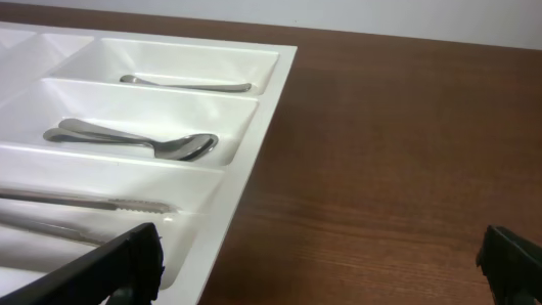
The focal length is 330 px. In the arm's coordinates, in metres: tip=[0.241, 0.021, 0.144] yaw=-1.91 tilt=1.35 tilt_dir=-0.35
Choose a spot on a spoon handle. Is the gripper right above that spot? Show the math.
Spoon handle: pixel (74, 125)
Going straight down, the gripper lands: below the image
Error right in the image ≈ -0.265 m
Error up in the image ≈ 0.227 m
Image right, in the arm's axes = (cos(yaw), sin(yaw)) = (cos(-1.91), sin(-1.91)) = (-0.333, -0.943)
Image up, in the arm's axes = (-sin(yaw), cos(yaw)) = (0.943, -0.333)
Move = error right * image right + error up * image up = -0.265 * (-0.333, -0.943) + 0.227 * (0.943, -0.333) = (0.302, 0.174) m
Target = tip + move = (0.241, 0.021) + (0.302, 0.174) = (0.543, 0.195) m
Distance to move = sqrt(0.302^2 + 0.174^2) = 0.349 m
Lined up (within 0.02 m)? 0.349 >= 0.02, so no
